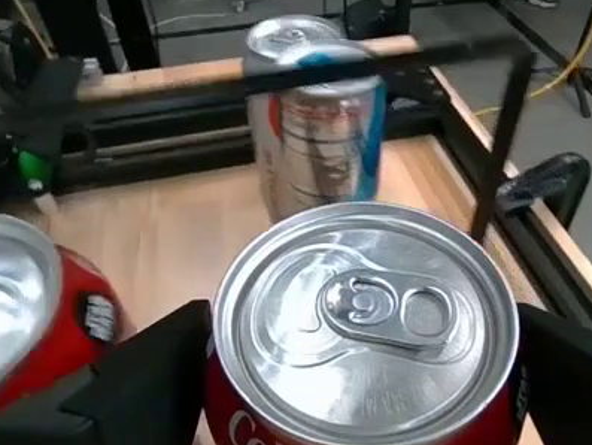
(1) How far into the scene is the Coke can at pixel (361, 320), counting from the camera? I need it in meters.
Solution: I'd say 0.086 meters.
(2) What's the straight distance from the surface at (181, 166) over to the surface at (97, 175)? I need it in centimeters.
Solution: roughly 6.3 centimeters
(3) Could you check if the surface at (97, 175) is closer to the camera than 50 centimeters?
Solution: Yes.
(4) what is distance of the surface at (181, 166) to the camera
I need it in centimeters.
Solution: The surface at (181, 166) sits about 38.9 centimeters away.
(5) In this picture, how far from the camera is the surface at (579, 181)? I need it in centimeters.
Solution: Close to 31.7 centimeters.
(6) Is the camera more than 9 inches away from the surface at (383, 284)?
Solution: No.
